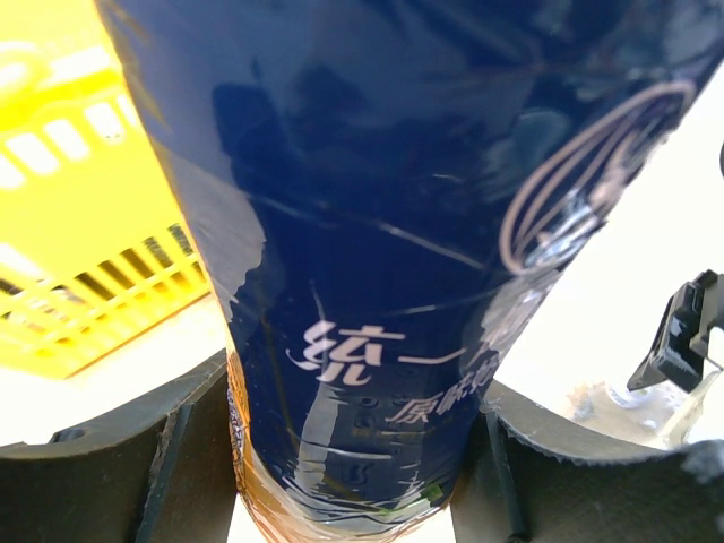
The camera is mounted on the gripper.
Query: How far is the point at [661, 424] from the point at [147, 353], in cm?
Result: 40.6 cm.
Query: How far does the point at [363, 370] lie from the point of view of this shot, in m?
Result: 0.067 m.
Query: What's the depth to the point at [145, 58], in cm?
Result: 4.6 cm.
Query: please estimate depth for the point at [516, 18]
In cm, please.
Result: 4.2 cm.
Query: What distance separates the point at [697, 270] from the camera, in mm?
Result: 399 mm.
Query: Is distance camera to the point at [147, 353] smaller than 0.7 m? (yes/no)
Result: Yes.
